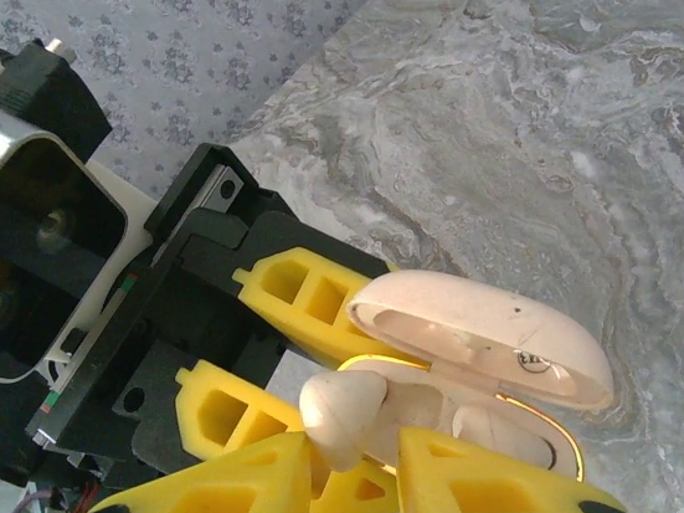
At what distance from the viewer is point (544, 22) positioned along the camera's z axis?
0.52 m

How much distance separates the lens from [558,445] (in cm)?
10.0

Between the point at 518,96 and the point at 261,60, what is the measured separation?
15.67 inches

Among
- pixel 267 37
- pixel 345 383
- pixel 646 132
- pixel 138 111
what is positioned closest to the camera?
pixel 345 383

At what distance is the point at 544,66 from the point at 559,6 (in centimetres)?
9.3

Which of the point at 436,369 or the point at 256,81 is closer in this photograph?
the point at 436,369

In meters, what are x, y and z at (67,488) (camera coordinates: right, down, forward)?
(-0.251, 0.212, 0.438)

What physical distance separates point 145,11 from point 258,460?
66.1cm

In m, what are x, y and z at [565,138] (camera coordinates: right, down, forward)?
(0.197, -0.104, 0.424)

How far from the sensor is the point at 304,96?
651mm

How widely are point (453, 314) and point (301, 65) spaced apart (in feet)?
2.40

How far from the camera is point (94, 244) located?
4.66 inches

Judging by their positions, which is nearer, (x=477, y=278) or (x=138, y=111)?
(x=477, y=278)

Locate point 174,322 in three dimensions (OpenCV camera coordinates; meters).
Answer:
(-0.047, 0.019, 0.136)

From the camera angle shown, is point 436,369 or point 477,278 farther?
point 477,278

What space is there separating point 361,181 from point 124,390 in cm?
41.0

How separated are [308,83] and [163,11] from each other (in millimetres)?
199

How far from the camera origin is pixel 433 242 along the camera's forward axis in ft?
1.41

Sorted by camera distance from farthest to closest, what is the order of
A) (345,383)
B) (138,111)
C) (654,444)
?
(138,111) → (654,444) → (345,383)

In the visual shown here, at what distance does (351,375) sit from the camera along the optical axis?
0.09 m

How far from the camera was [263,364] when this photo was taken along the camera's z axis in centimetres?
15.3

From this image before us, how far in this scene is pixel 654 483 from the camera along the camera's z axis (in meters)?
0.27

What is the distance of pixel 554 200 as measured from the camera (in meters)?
0.40
